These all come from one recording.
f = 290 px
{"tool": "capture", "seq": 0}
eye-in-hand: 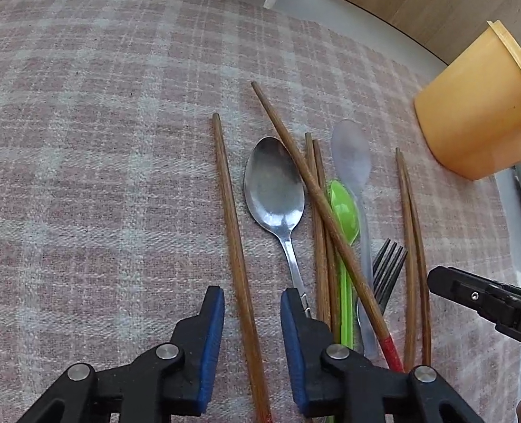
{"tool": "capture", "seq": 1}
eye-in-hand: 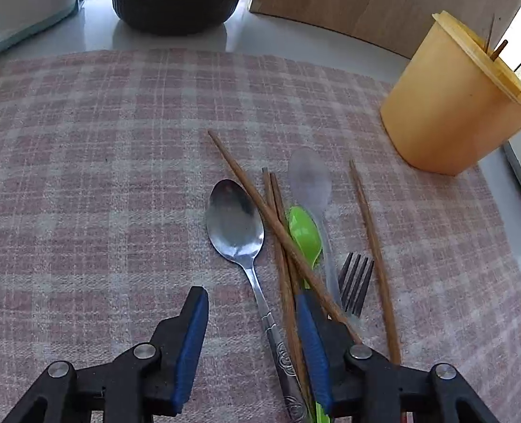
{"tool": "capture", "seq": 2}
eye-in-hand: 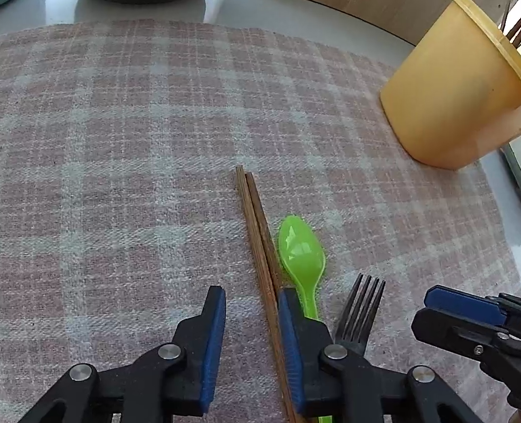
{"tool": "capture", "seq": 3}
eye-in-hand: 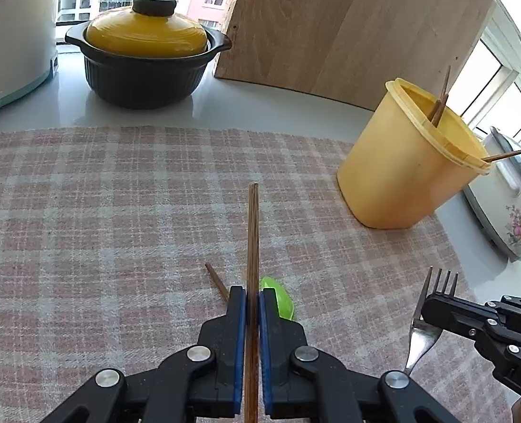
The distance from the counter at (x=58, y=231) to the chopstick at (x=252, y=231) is 0.161 m.
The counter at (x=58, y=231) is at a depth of 0.189 m.
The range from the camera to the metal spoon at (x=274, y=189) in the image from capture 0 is 0.155 m.
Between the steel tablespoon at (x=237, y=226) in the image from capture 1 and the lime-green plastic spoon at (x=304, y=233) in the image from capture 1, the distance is 0.044 m.
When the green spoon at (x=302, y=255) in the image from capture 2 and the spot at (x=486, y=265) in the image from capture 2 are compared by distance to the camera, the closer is the green spoon at (x=302, y=255) in the image from capture 2.
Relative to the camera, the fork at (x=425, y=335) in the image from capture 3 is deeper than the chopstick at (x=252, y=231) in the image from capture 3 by 0.025 m.
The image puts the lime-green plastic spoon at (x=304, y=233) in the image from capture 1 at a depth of 0.187 m.
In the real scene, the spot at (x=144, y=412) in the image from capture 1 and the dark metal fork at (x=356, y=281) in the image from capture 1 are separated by 0.157 m, point to point.
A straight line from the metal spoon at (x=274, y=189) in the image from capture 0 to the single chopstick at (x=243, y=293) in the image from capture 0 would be 0.057 m long.
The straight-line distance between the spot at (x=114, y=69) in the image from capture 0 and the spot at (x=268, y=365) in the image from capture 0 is 0.187 m.
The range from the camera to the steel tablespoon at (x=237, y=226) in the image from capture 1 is 0.181 m.
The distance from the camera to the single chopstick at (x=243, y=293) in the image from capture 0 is 0.134 m.
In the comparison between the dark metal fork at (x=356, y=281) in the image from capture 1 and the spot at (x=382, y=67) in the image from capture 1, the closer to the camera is the dark metal fork at (x=356, y=281) in the image from capture 1.
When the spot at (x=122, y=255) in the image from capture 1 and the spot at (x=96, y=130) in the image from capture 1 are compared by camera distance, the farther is the spot at (x=96, y=130) in the image from capture 1.
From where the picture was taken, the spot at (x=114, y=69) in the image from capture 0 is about 0.147 m away.
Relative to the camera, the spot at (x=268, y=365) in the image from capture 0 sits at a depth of 0.129 m.
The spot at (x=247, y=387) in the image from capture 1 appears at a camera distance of 0.140 m.
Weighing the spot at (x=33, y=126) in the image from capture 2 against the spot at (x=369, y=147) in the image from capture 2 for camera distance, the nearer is the spot at (x=33, y=126) in the image from capture 2.
